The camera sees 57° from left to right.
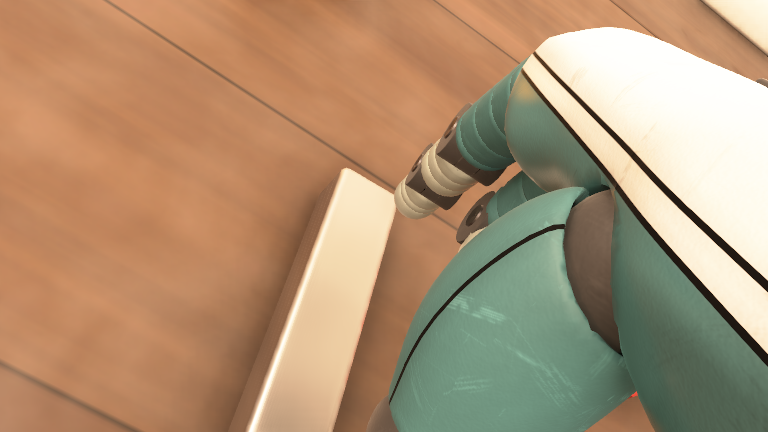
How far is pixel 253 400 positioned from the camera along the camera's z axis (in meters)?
0.209

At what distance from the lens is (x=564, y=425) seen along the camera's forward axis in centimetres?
9.5

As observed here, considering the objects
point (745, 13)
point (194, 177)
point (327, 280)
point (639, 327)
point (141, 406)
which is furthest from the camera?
point (745, 13)

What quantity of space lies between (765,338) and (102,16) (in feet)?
0.881

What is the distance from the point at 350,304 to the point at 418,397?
5.40 inches

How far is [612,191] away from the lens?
88 millimetres

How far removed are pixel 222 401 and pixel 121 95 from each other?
11.7cm

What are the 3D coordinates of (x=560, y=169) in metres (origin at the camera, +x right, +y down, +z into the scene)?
(0.026, -0.007, 0.107)

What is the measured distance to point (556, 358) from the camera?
0.290 ft

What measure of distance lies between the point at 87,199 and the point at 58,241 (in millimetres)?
18

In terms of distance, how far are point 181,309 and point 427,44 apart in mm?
205

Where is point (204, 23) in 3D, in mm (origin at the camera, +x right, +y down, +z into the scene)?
(-75, -80, 298)

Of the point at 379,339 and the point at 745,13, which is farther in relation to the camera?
the point at 745,13

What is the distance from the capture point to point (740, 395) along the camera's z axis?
0.200 ft

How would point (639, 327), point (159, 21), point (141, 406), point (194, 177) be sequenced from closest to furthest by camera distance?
point (639, 327), point (141, 406), point (194, 177), point (159, 21)

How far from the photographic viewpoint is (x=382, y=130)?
1.060ft

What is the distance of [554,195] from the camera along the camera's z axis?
3.74 inches

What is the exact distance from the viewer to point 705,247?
0.069 metres

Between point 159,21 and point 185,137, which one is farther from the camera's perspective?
point 159,21

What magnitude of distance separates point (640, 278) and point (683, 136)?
0.018 m

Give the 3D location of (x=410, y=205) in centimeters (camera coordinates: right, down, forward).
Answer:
(0.8, -0.3, 21.3)

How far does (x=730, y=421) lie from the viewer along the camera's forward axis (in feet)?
0.206

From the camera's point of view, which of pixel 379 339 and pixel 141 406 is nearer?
pixel 141 406
